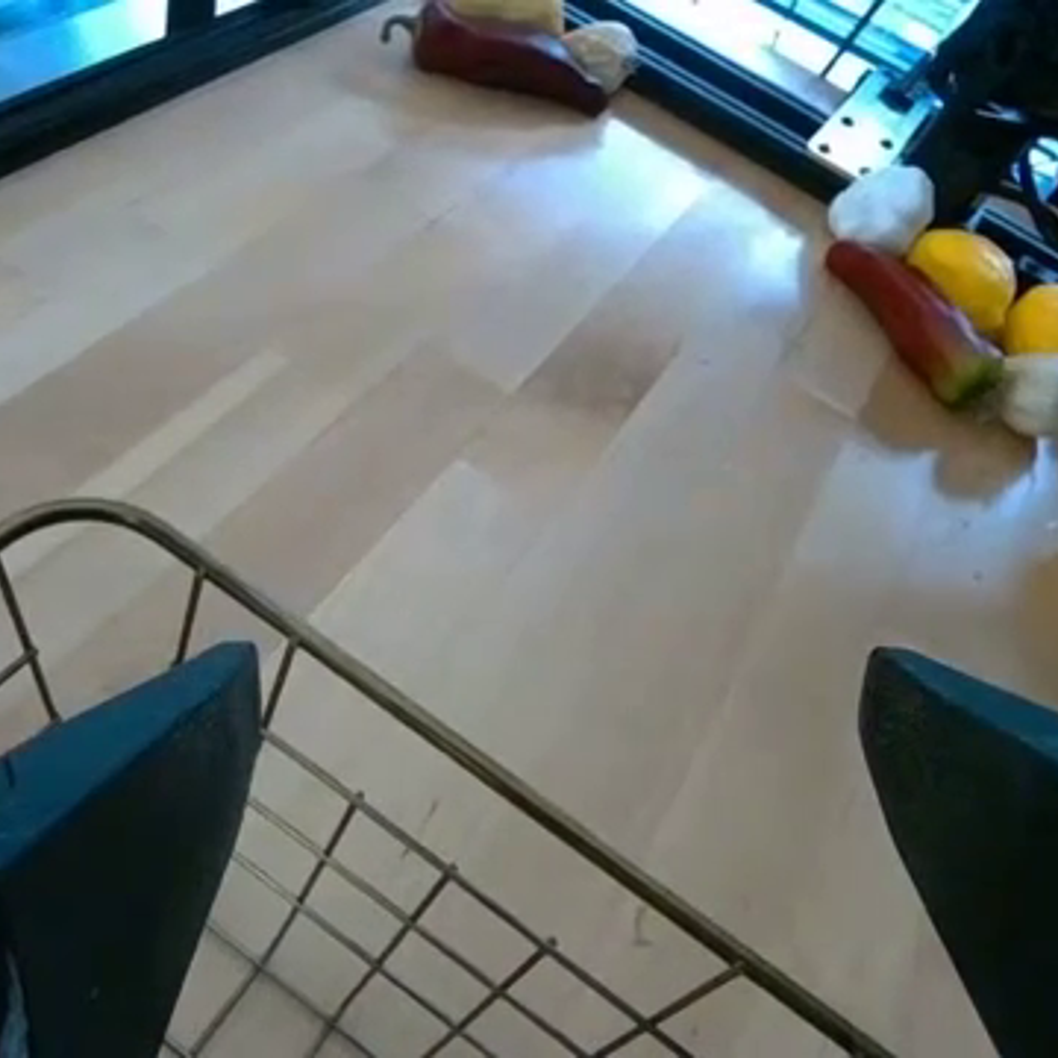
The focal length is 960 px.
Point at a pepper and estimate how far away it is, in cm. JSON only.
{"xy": [492, 54], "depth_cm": 56.1}
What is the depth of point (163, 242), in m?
0.42
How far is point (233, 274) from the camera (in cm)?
42.6
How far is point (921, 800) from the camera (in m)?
0.09
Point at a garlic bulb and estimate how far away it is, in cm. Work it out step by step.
Pixel: (1047, 395)
Edge pixels: (1049, 354), (1049, 433)
Size in the image = 433 − 354 = 79 px
Actual size ≈ 4.1 cm
Depth = focal length × actual size / size in the image = 960 × 4.1 / 79 = 49.8 cm
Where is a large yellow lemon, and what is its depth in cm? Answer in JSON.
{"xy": [1038, 318], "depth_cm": 52.6}
